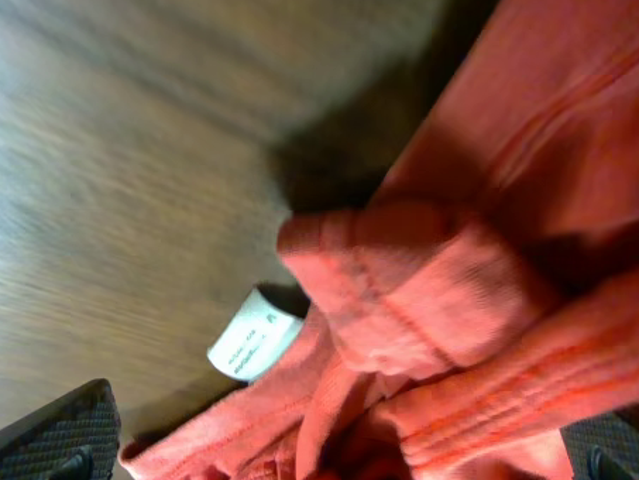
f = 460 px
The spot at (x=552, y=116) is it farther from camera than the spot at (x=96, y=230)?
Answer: no
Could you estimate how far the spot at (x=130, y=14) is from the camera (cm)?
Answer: roughly 6.7 cm
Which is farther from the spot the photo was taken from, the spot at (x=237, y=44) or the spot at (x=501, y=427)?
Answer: the spot at (x=501, y=427)
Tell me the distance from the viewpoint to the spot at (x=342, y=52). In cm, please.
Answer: roughly 7.0 cm
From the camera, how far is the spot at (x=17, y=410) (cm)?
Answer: roughly 15.7 cm
